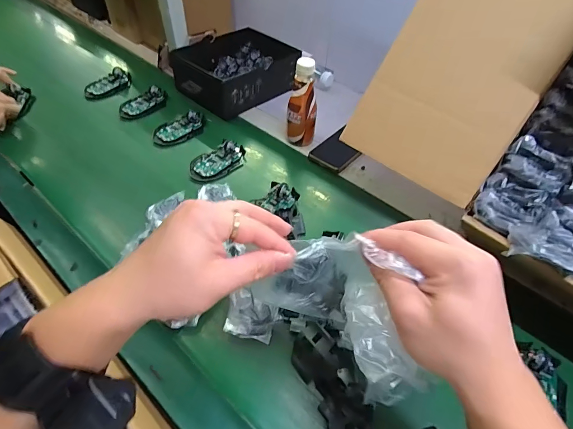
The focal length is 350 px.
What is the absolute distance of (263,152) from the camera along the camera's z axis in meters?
0.703

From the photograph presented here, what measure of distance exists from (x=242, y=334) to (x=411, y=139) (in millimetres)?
330

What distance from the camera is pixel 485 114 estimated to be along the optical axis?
41.3cm

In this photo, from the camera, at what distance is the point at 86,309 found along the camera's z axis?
23.1 centimetres

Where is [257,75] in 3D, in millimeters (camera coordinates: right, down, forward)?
(-61, -296, 743)

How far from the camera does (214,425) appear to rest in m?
0.389

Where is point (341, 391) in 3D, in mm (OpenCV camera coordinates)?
(59, 191, 376)

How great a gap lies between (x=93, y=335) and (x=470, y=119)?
443 mm

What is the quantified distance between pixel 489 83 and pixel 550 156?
0.364ft

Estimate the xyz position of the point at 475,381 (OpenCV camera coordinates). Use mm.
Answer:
(114, 101, 212)

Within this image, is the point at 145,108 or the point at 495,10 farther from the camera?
the point at 145,108

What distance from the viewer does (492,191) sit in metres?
0.442

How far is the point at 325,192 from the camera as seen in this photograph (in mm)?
697

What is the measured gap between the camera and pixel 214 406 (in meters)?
0.403

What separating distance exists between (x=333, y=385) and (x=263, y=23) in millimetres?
878

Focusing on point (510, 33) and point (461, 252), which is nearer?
point (461, 252)

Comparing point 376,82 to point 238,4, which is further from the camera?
point 238,4

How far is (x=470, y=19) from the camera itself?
41.0cm

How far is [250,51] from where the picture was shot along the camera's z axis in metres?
0.878

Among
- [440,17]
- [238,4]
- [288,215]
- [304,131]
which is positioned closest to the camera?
[440,17]

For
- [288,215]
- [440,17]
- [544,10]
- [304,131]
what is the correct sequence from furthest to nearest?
[304,131]
[288,215]
[440,17]
[544,10]

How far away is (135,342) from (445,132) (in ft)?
1.530

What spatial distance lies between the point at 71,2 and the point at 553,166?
4.504 feet
